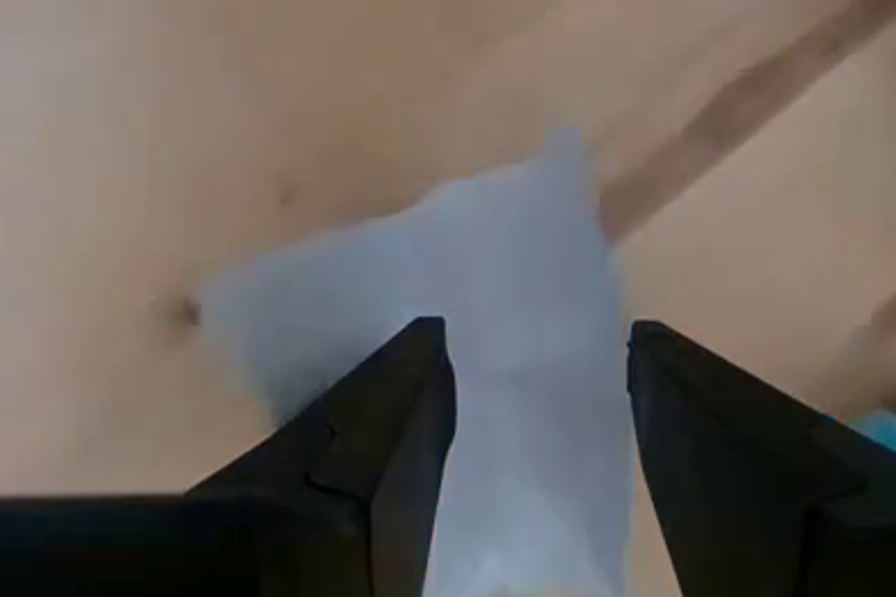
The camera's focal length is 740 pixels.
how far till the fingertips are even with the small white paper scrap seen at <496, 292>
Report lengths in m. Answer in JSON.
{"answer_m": 0.025}
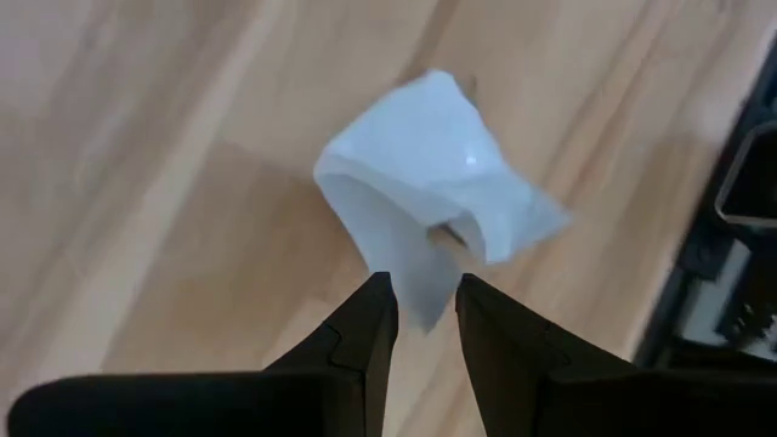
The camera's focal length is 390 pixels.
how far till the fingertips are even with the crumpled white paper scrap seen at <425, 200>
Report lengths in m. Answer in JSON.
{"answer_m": 0.032}
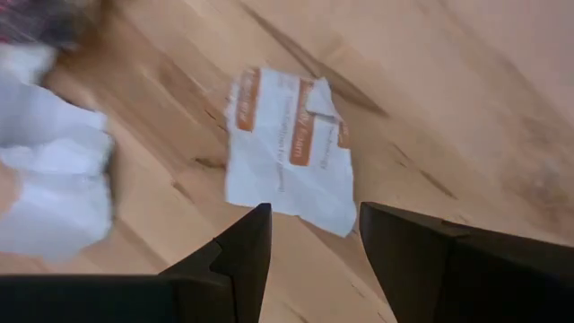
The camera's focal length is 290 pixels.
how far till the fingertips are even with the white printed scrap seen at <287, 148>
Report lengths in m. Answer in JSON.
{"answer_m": 0.048}
